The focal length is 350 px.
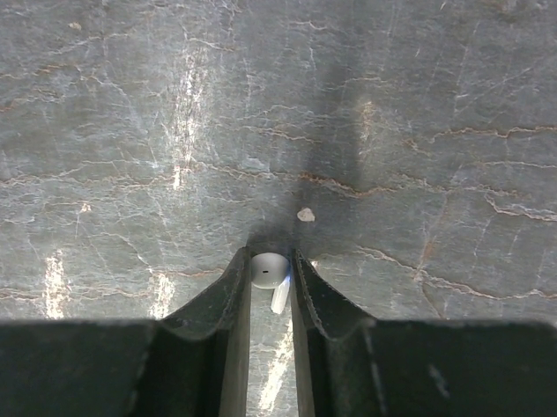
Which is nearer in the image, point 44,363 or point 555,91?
point 44,363

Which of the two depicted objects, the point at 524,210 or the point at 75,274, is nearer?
the point at 524,210

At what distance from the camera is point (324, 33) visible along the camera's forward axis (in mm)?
118

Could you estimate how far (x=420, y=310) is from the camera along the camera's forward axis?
6.19 inches

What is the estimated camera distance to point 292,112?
12.9 cm

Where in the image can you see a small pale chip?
(305,214)

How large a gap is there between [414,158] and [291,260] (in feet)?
0.203

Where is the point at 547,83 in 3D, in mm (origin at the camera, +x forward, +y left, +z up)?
(117, -92, 43)

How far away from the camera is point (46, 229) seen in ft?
0.521

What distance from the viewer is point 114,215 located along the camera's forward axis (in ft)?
0.501

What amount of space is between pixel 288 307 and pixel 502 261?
9.5 centimetres

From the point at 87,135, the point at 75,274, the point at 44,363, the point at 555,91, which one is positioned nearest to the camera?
the point at 44,363

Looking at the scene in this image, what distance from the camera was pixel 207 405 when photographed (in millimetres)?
65

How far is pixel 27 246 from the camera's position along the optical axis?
0.164 m

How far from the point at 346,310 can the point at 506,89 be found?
9.8 cm

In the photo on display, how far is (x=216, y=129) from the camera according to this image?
134mm

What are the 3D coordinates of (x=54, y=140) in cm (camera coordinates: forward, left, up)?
(14.2, 9.3, 2.8)

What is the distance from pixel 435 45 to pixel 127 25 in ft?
0.356
